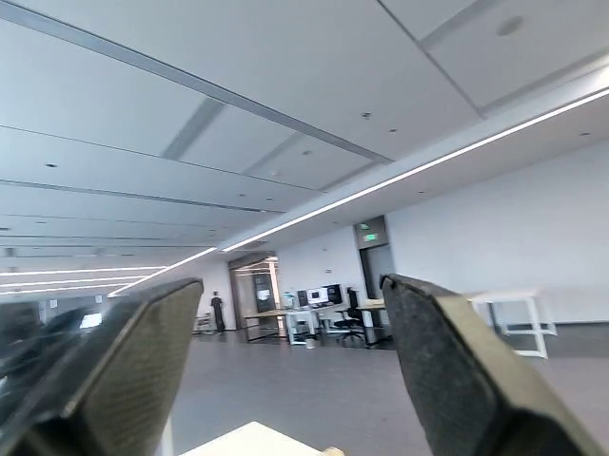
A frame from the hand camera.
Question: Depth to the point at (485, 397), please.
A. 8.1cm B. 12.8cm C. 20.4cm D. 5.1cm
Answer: D

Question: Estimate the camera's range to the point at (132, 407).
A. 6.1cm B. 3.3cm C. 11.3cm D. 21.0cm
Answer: A

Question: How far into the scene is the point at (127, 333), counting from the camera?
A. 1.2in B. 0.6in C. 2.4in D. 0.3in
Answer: C

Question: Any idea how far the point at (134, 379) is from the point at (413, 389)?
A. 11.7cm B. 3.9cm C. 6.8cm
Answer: C

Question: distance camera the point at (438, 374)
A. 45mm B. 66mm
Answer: B

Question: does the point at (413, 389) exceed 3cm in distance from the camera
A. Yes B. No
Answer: A

